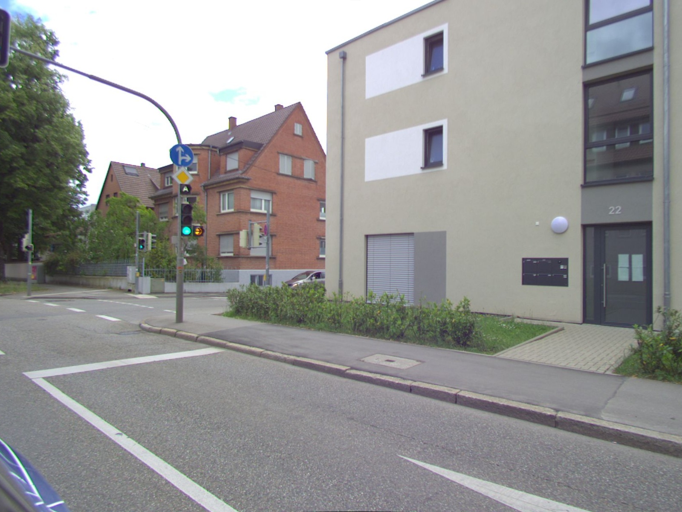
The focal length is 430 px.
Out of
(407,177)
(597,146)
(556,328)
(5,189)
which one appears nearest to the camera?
(556,328)

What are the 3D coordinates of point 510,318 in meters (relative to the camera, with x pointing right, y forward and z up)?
(4.01, 9.89, -1.44)

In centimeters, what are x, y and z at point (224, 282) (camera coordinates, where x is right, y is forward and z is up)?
(-771, 2862, -170)

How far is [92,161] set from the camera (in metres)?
28.8

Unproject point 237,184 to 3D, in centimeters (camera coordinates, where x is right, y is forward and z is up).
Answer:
(-670, 2783, 452)

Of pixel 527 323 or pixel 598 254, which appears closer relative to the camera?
pixel 527 323

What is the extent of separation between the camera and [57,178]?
29074 mm

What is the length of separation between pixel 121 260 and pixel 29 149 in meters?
9.54

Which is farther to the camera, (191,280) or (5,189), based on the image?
(5,189)

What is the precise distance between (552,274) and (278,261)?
2151cm

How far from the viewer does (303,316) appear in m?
10.3

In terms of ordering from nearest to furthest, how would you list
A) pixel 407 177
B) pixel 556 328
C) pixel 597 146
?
pixel 556 328
pixel 597 146
pixel 407 177

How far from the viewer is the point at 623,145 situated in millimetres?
13974

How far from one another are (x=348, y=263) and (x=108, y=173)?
47.6 meters

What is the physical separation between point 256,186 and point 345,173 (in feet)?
46.8

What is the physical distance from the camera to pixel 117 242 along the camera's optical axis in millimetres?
26145

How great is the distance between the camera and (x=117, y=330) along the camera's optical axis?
35.0 ft

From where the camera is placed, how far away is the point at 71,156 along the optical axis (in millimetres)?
30317

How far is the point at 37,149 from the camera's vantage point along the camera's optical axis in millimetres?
29110

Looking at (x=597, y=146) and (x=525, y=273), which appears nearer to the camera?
(x=597, y=146)

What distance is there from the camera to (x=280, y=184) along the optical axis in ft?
98.5

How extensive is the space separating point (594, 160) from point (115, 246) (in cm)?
3100

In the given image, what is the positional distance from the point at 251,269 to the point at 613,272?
22.1 meters
